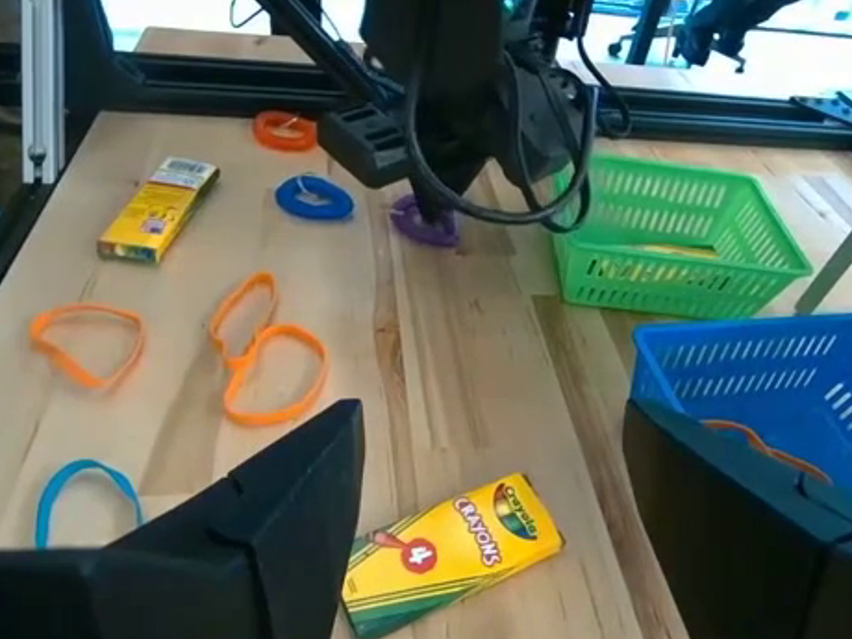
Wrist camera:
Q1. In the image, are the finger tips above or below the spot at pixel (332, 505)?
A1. Above

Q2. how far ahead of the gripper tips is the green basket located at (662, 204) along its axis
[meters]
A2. 0.353 m

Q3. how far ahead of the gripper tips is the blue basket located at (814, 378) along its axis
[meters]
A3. 0.221 m

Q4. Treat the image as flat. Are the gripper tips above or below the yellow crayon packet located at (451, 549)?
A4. Above

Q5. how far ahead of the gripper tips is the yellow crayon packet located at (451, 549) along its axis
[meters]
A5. 0.106 m

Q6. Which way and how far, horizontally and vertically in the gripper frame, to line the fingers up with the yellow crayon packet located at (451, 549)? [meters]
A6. Left: 0.010 m, then down: 0.126 m

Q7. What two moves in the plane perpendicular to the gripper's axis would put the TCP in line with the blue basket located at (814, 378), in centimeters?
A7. Right: 20.5 cm, then down: 10.3 cm

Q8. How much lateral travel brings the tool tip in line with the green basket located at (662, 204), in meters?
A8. Right: 0.148 m

